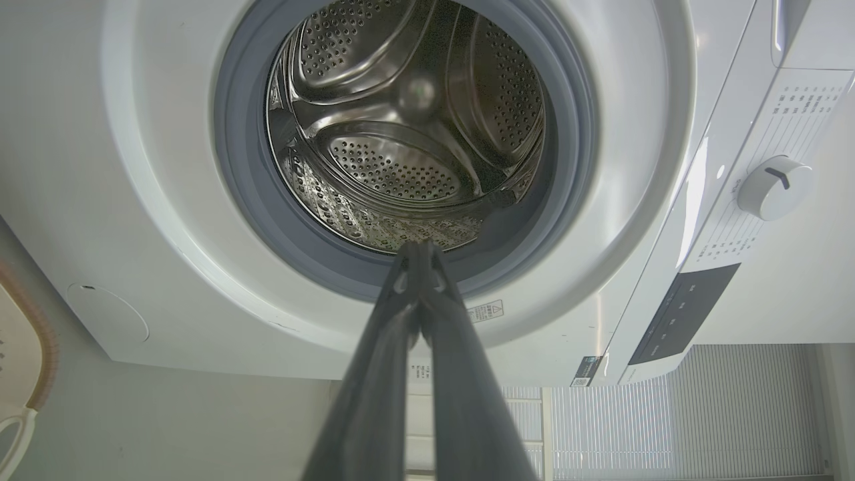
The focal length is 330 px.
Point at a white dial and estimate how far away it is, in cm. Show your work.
Pixel: (779, 182)
Edges: (761, 217), (790, 159)
Size in the image = √((790 - 761)² + (217 - 159)²) = 65 px
Real size ≈ 5.4 cm
Depth = focal length · real size / size in the image = 330 · 5.4 / 65 = 27.4 cm
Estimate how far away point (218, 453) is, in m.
0.752
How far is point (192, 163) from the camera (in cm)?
31.4
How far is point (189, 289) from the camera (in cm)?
37.6
